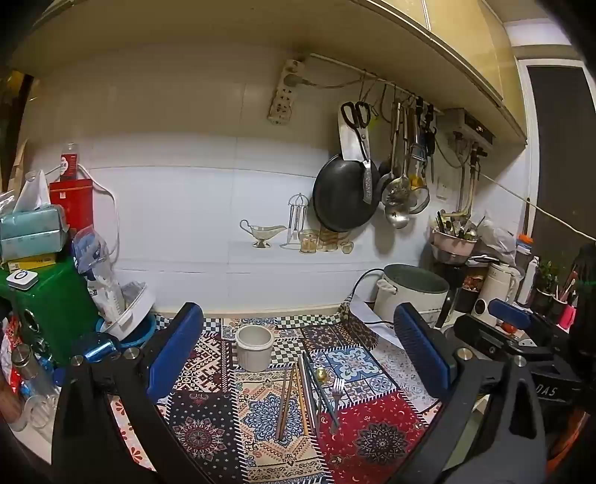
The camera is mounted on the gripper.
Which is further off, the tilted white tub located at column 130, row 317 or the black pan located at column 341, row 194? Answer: the black pan
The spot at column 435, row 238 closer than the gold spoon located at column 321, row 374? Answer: no
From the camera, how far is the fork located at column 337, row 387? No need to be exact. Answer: around 458 mm
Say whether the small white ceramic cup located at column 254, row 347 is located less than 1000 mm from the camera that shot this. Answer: yes
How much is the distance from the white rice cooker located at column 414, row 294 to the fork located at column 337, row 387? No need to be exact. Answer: around 346 mm
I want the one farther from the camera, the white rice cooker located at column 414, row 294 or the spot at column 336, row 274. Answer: the spot at column 336, row 274
